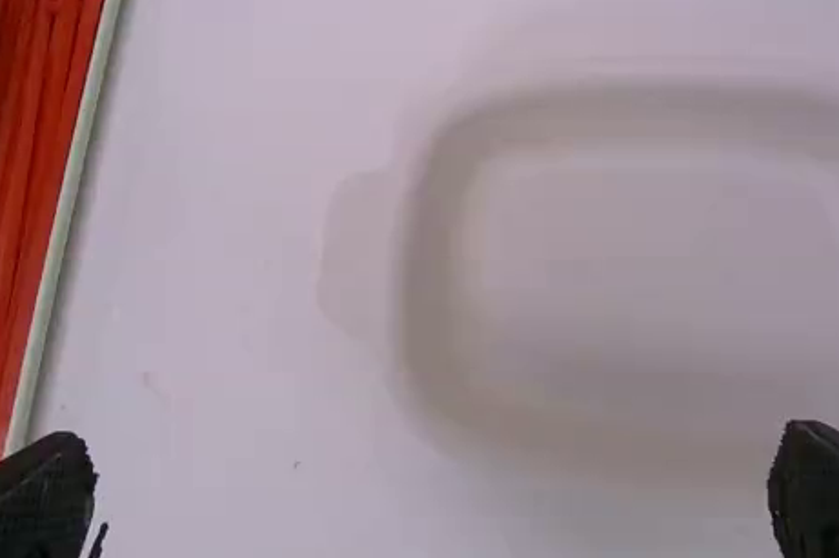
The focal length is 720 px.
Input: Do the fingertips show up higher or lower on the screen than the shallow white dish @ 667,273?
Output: lower
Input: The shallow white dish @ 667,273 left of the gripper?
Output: no
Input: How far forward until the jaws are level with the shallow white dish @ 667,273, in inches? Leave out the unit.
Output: 6.5
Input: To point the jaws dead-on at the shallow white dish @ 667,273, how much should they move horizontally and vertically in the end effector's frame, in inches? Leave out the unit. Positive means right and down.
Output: 3.5, 2.7
